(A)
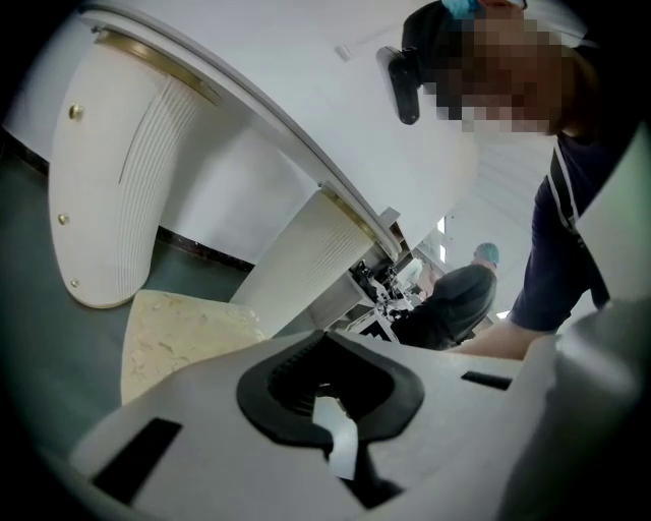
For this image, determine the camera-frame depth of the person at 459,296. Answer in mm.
about 769 mm

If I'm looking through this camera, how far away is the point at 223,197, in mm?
about 638 mm

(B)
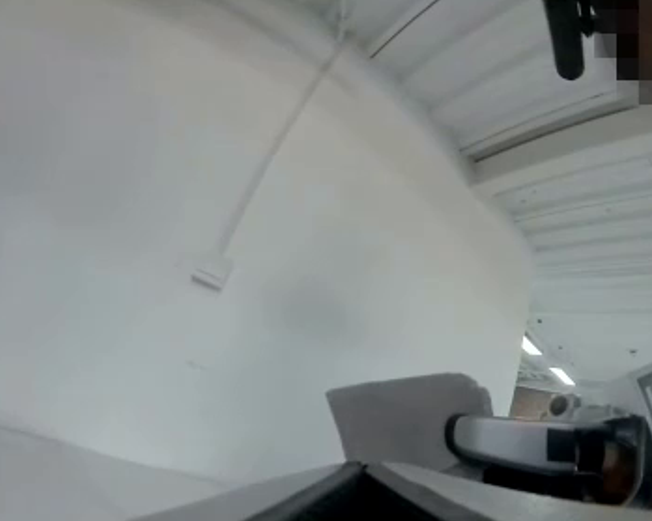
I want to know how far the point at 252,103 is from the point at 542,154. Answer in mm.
about 1350 mm

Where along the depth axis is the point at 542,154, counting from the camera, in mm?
about 1217 mm

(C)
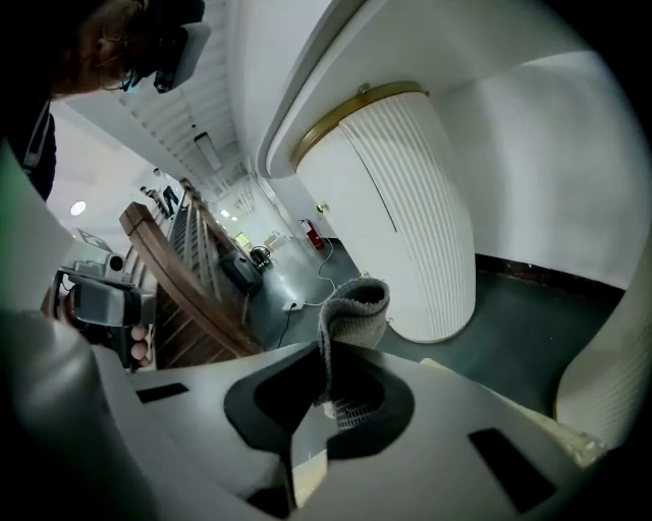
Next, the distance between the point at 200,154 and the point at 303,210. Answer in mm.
about 2174 mm

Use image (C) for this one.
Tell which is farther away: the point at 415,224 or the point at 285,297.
the point at 285,297

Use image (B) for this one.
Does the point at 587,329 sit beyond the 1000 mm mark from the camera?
yep

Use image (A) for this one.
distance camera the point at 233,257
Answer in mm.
about 874 mm

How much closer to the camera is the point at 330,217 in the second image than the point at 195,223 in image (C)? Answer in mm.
641 mm

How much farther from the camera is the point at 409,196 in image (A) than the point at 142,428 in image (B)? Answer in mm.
552 mm

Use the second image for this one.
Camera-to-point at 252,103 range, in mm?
about 963 mm

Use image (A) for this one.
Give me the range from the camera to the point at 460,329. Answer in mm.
about 743 mm

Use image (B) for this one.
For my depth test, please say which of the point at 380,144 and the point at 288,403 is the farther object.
the point at 380,144

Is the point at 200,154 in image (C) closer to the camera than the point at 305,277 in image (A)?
nope

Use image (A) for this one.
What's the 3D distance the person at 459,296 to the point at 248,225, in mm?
about 1332 mm

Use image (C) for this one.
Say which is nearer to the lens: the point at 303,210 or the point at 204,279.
the point at 204,279

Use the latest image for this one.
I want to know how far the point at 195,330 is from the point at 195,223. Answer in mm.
about 1432 mm

